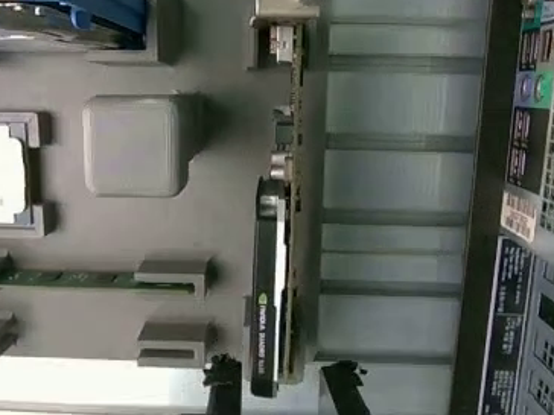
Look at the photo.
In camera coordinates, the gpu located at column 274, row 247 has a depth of 238 millimeters.
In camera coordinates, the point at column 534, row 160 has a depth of 264 millimeters.
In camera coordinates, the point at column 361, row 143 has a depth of 313 millimeters.
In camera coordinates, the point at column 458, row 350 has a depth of 320 millimeters.
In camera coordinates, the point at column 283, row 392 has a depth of 342 millimeters.
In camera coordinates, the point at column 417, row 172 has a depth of 315 millimeters.
